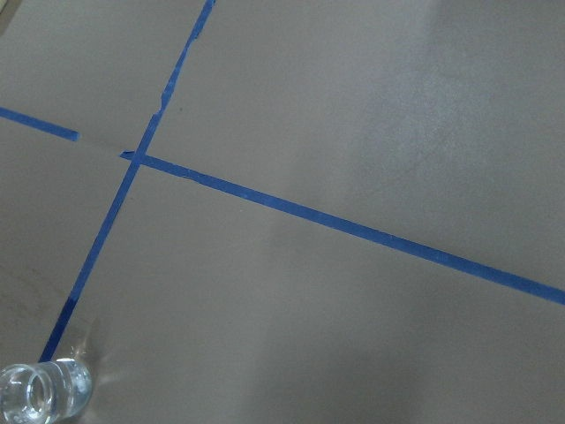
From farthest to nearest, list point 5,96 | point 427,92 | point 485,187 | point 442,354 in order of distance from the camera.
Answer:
point 5,96, point 427,92, point 485,187, point 442,354

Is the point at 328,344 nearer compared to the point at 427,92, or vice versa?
the point at 328,344

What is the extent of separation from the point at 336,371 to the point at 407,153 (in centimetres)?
18.5

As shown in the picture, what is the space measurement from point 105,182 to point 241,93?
152 mm

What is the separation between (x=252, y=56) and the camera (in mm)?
389

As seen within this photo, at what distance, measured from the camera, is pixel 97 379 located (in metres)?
0.341

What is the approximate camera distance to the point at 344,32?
379 millimetres

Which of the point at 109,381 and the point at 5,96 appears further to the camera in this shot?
the point at 5,96

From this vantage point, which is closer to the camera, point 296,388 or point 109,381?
point 296,388

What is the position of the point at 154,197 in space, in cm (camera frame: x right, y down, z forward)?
(-11.7, -1.2, 37.1)

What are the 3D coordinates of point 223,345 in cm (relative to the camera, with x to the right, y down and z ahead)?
(-4.8, 10.9, 33.1)

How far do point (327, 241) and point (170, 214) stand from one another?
0.466 ft

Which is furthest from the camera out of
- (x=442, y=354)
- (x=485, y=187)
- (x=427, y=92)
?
(x=427, y=92)

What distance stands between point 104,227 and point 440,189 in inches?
11.61

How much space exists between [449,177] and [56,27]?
16.84 inches

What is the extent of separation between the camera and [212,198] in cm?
36.2

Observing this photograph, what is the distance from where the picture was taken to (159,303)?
348 mm

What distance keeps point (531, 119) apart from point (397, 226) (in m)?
0.141

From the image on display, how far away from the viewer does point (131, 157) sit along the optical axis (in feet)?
1.262

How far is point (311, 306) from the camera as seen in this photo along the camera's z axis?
0.327m

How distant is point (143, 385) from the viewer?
13.14 inches

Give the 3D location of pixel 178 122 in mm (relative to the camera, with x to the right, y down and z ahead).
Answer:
(-99, -83, 385)

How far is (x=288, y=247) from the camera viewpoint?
341mm
